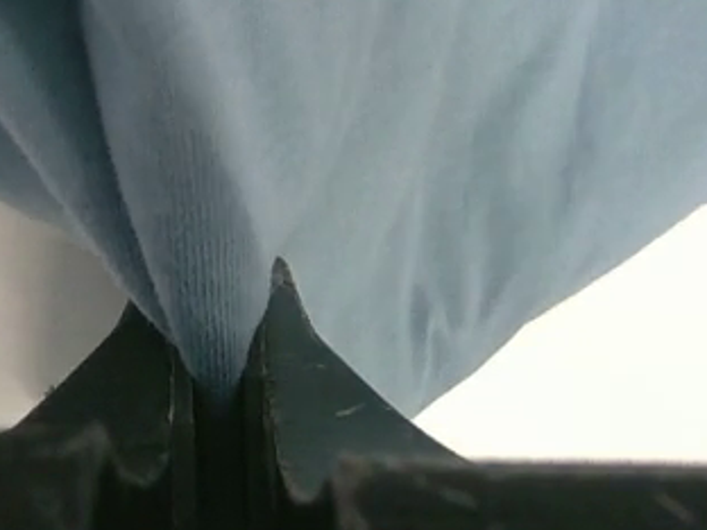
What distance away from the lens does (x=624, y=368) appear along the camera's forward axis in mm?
362

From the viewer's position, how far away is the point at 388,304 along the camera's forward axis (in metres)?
0.242

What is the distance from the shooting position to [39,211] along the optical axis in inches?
7.26

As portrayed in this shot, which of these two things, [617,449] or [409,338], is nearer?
[617,449]

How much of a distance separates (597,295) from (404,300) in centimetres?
11.0

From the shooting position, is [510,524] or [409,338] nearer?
[510,524]

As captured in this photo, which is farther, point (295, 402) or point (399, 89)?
point (399, 89)

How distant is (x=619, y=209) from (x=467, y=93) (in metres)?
0.080

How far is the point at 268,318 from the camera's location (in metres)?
0.113

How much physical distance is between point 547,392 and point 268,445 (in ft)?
0.895

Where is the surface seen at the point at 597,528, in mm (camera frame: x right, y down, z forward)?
(9, 9, 35)

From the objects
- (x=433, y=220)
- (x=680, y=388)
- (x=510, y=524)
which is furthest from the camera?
(x=680, y=388)

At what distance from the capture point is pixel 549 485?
0.035 m

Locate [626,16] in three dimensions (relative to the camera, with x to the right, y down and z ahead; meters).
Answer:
(0.077, -0.071, 0.257)

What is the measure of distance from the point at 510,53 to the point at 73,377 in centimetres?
17.3

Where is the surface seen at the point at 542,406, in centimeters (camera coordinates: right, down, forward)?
(6.7, 5.0, 34.1)

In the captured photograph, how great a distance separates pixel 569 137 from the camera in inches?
10.22

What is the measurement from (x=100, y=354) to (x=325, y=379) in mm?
26

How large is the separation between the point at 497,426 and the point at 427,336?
8.2 cm

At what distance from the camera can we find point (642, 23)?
26.1cm

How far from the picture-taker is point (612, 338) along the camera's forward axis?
1.142ft

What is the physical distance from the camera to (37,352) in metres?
0.207

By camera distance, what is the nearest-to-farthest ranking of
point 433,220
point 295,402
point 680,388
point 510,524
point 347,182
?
1. point 510,524
2. point 295,402
3. point 347,182
4. point 433,220
5. point 680,388
